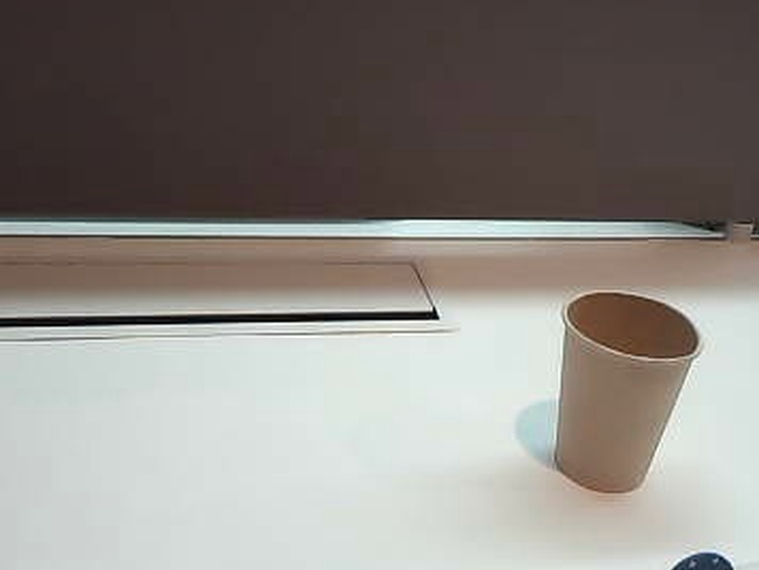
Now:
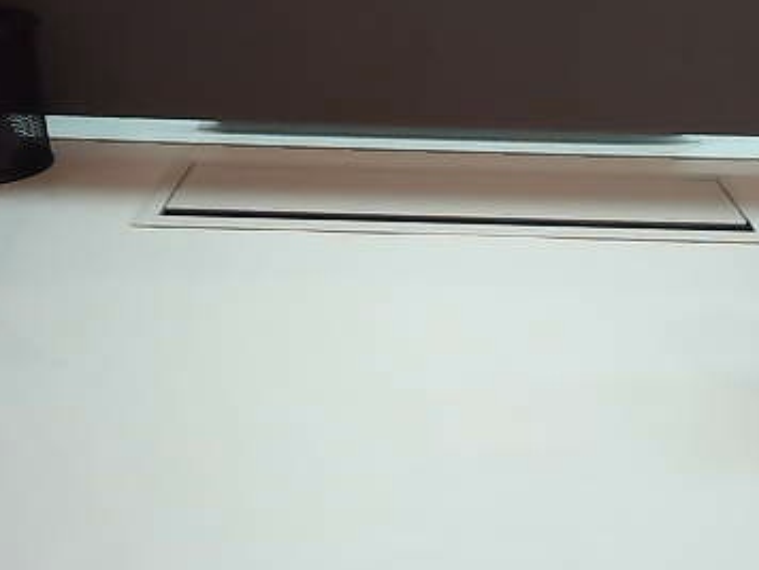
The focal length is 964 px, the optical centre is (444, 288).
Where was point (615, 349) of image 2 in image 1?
[301, 455]
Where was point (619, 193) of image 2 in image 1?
[322, 280]
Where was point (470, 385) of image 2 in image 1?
[162, 508]
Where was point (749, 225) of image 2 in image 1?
[435, 312]
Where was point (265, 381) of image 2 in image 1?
out of view
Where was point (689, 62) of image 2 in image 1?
[383, 157]
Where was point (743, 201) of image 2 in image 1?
[432, 286]
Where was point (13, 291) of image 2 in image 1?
out of view
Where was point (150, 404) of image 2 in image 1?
out of view
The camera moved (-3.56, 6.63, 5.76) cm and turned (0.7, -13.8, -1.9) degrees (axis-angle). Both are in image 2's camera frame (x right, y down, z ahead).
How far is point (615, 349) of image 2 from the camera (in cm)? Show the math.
In image 1: (301, 455)
Lens distortion: small
Corrected for the turn = (301, 455) rotated by (-0.7, 13.8, 1.9) degrees = (529, 465)
Shift in y = 465 - 349 = 116 px
Pixels from centre = 465 - 288 = 177 px
Depth = (focal length * move down - pixels from centre * move ahead) / shift = (964 * 6.63 - 177 * 5.76) / 116 = (6391.32 - 1019.52) / 116 = 5371.8 / 116 = 46.3 cm
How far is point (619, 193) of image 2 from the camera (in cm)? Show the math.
In image 1: (322, 280)
Lens distortion: small
Corrected for the turn = (322, 280) rotated by (-0.7, 13.8, 1.9) degrees = (555, 292)
Shift in y = 292 - 193 = 99 px
Pixels from centre = 292 - 288 = 4 px
Depth = (focal length * move down - pixels from centre * move ahead) / shift = (964 * 6.63 - 4 * 5.76) / 99 = (6391.32 - 23.04) / 99 = 6368.28 / 99 = 64.3 cm
